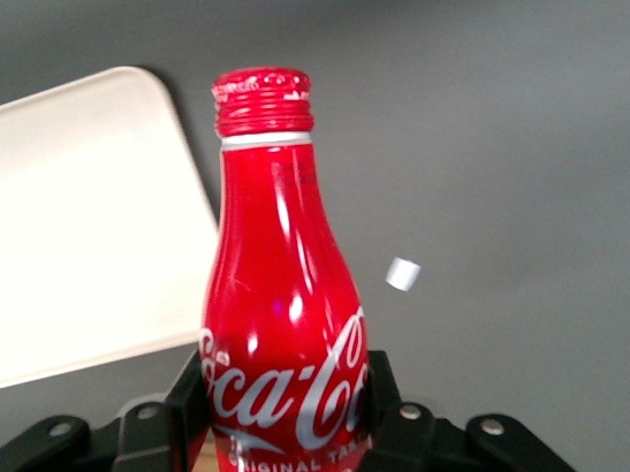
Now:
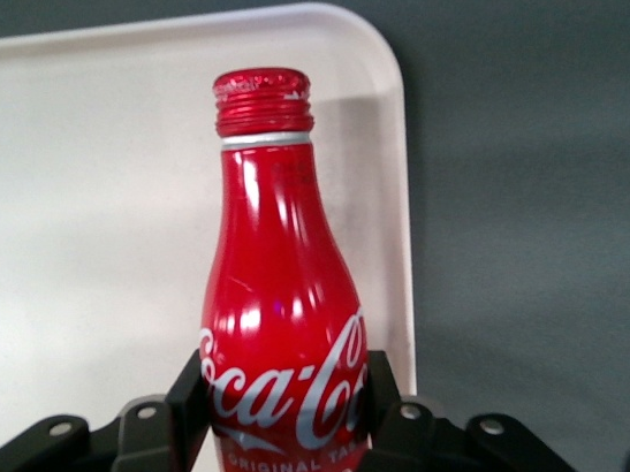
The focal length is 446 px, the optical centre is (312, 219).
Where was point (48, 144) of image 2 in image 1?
[17, 148]
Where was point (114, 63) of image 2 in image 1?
[35, 104]
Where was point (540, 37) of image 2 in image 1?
[216, 53]
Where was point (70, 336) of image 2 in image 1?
[55, 235]
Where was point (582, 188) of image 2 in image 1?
hidden
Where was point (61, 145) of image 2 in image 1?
[23, 147]
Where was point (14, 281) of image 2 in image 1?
[20, 216]
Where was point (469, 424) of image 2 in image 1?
on the gripper
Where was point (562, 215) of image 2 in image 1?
hidden
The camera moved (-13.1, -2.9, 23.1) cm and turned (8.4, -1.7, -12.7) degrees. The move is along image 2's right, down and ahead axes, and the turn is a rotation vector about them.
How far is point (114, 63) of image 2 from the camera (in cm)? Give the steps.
Same point in image 1: (35, 104)
Lens distortion: small
Without the rotation = (35, 104) rotated by (-8.4, 1.7, 12.7) degrees = (85, 119)
Shift in y = 119 - 63 = 56 px
Pixels from centre = 119 - 219 = -100 px
Depth = (focal length × move down - pixels from centre × move ahead) / shift = (446 × (-2.9) - (-100) × 23.1) / 56 = (-1293.4 - (-2310)) / 56 = 1016.6 / 56 = 18.2 cm
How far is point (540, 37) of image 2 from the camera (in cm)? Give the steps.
Same point in image 1: (216, 53)
Lens distortion: small
Without the rotation = (216, 53) rotated by (-8.4, 1.7, 12.7) degrees = (263, 110)
Shift in x = 263 - 540 = -277 px
Pixels from centre = 263 - 312 = -49 px
Depth = (focal length × move right - pixels from centre × move ahead) / shift = (446 × (-13.1) - (-49) × 23.1) / (-277) = (-5842.6 - (-1131.9)) / (-277) = -4710.7 / (-277) = 17.0 cm
